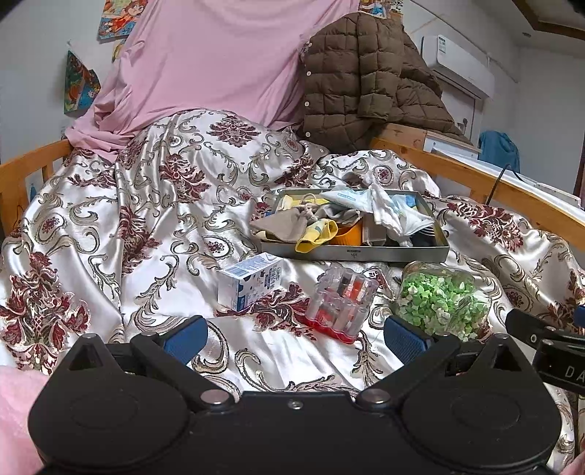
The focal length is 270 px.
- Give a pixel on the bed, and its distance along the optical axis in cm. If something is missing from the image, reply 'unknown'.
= (x=110, y=227), 38.3 cm
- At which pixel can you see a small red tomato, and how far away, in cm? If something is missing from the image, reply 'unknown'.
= unknown
